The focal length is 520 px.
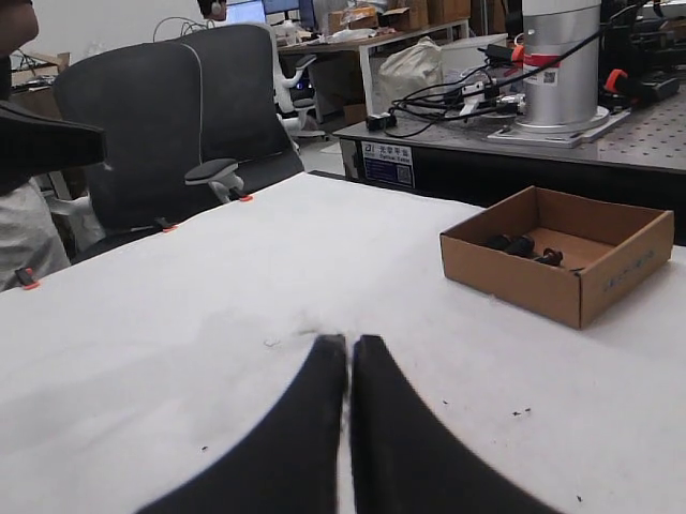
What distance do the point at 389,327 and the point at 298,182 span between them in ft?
1.636

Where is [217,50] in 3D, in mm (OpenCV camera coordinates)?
(-561, -799, 2293)

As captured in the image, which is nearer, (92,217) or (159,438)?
(159,438)

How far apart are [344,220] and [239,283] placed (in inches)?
7.56

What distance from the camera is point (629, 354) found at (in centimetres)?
40.1

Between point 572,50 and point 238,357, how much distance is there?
555 mm

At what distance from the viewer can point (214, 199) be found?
5.688 feet

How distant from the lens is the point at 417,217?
70.2cm

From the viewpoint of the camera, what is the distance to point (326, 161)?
3.792 meters

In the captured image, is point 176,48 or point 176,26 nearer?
point 176,48

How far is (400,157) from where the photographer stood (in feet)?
2.903

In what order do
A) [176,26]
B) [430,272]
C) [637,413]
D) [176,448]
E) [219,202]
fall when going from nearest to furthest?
[637,413]
[176,448]
[430,272]
[219,202]
[176,26]

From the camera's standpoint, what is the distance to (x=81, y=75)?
64.26 inches

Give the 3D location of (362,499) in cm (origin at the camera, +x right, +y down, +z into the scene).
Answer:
(0.3, 4.9, 9.8)

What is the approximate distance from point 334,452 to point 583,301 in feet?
1.330

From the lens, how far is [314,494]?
0.063m

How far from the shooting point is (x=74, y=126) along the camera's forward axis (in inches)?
14.09

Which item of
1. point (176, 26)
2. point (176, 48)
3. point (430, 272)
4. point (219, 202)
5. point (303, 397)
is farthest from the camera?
point (176, 26)

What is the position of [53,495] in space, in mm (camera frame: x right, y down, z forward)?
(-205, 182, 369)

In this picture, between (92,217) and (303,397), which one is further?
(92,217)

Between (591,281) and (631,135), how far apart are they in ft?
1.161

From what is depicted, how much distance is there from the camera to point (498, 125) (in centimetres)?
82.1

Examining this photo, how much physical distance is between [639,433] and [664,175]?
13.61 inches
